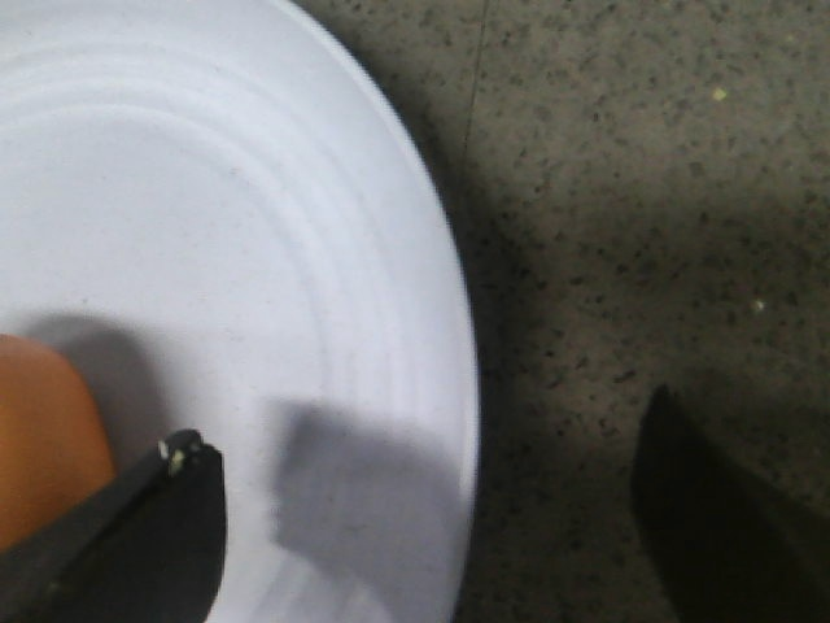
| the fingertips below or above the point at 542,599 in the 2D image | above |
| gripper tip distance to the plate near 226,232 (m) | 0.079 |
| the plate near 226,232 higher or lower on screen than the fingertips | higher |
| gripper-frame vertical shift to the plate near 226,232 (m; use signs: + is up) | 0.030 |
